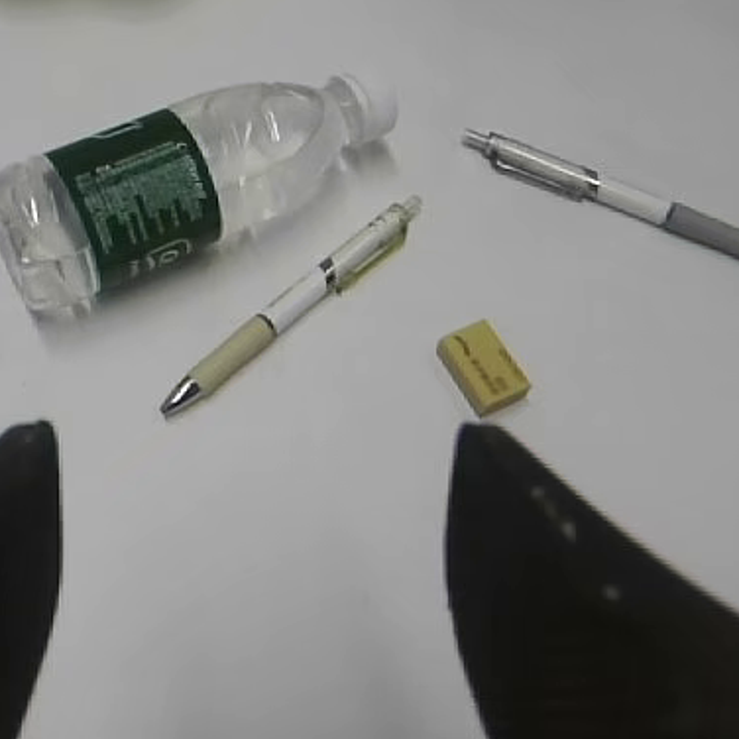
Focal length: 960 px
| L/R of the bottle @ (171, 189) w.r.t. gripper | left |
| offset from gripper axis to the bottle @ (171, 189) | left 2.7 cm, down 4.1 cm |
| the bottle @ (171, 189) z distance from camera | 36.7 cm |
